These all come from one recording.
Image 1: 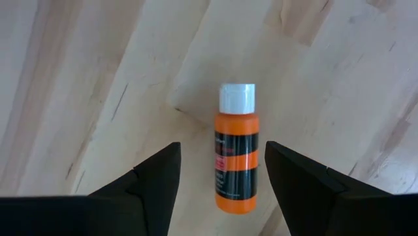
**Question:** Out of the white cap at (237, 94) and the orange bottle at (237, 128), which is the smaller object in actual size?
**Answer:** white cap

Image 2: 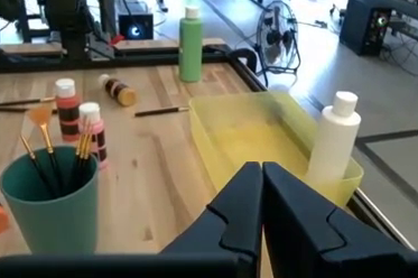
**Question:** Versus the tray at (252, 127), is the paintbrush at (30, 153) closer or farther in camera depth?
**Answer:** closer

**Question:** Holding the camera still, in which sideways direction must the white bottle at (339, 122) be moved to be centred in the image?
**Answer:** left

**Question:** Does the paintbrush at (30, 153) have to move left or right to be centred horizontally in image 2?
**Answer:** right

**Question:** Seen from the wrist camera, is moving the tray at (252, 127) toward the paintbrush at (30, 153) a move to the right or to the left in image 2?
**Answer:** left

